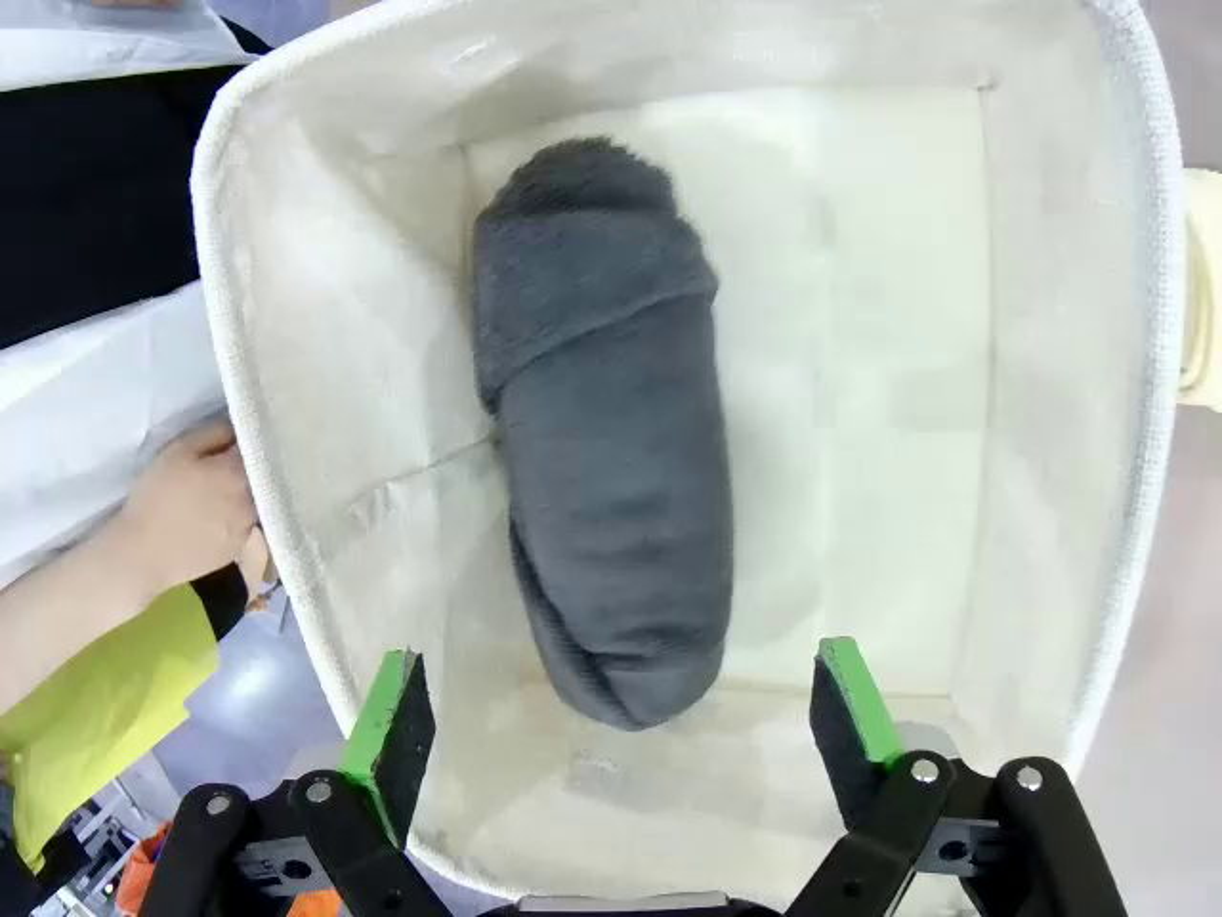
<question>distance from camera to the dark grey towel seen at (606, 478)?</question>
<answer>I'd estimate 8.5 inches.</answer>
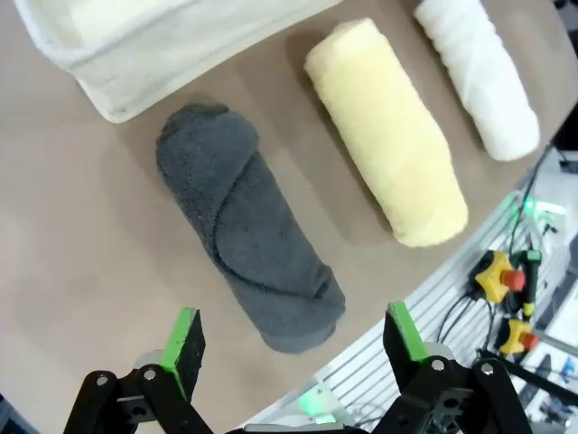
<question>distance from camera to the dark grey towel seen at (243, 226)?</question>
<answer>I'd estimate 8.8 inches.</answer>
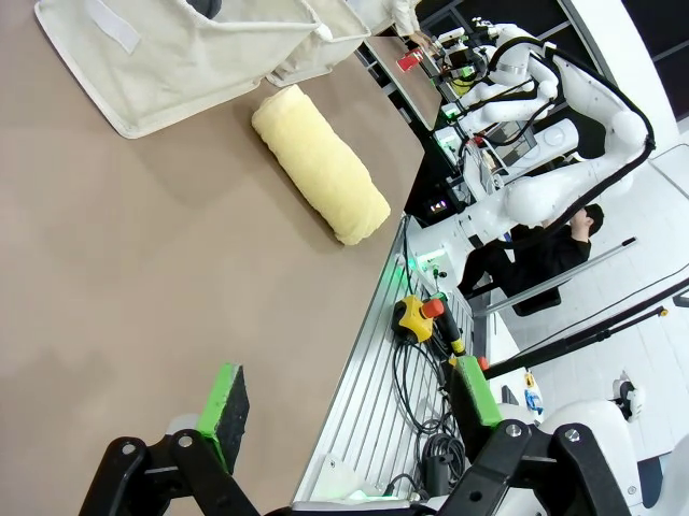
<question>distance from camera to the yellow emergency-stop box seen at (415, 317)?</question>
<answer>I'd estimate 31.6 inches.</answer>
